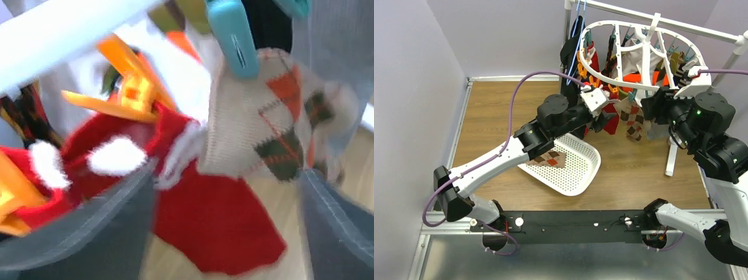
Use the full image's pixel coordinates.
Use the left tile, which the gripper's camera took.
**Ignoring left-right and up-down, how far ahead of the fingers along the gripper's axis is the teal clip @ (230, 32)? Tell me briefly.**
Estimated 6.1 centimetres.

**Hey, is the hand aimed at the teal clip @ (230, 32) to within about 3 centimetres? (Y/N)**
Y

